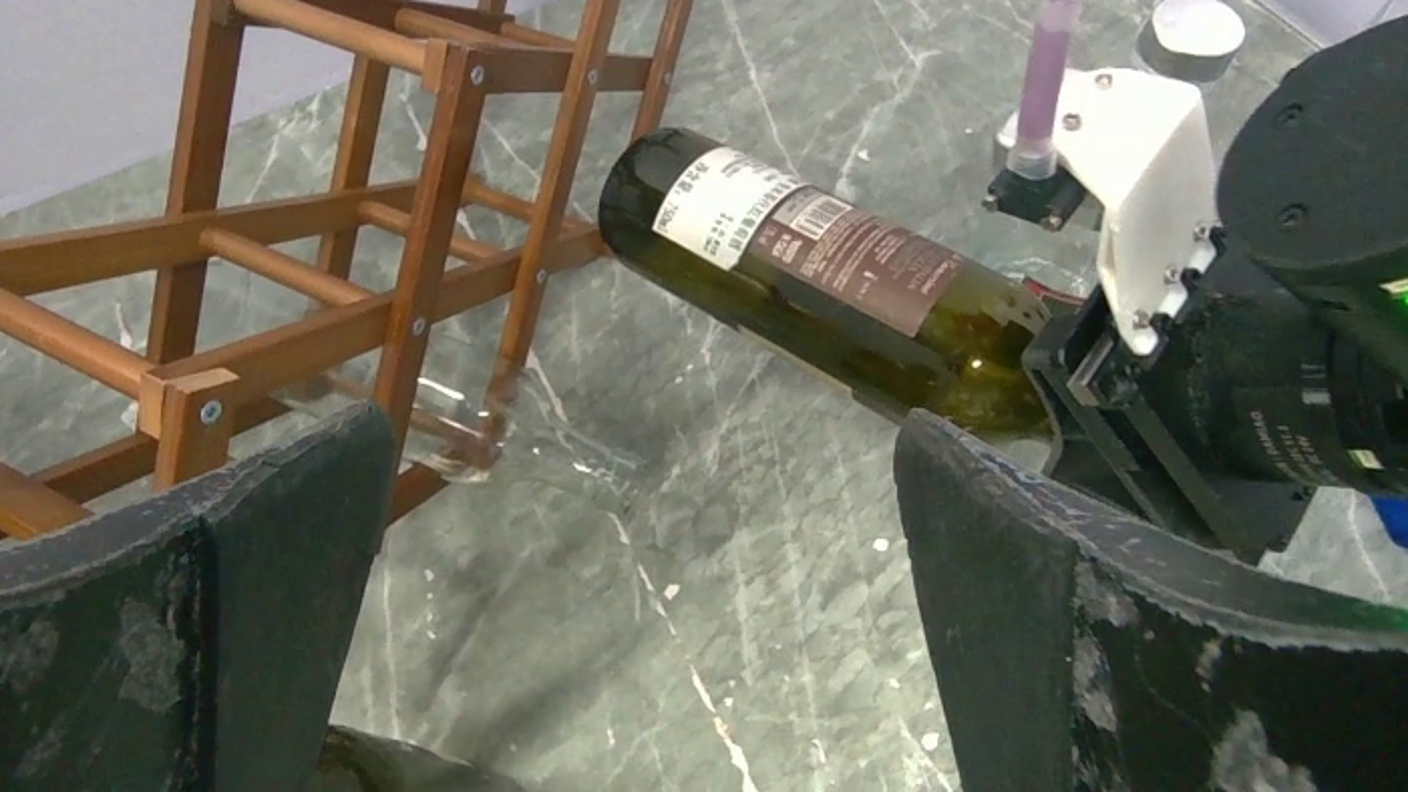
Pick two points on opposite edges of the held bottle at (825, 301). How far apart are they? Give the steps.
True size ≈ 6.7 cm
Edges: (799, 358), (867, 212)
Apparent size = √((867 − 799)² + (358 − 212)²) = 161 px
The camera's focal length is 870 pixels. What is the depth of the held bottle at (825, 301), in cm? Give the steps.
Distance = focal length × true size ÷ apparent size = 870 × 6.7 ÷ 161 = 36.2 cm
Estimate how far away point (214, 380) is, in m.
0.262
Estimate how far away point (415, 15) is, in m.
0.448
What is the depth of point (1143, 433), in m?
0.255
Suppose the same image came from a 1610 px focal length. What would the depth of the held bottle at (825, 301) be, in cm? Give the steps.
Distance = focal length × true size ÷ apparent size = 1610 × 6.7 ÷ 161 = 67.0 cm
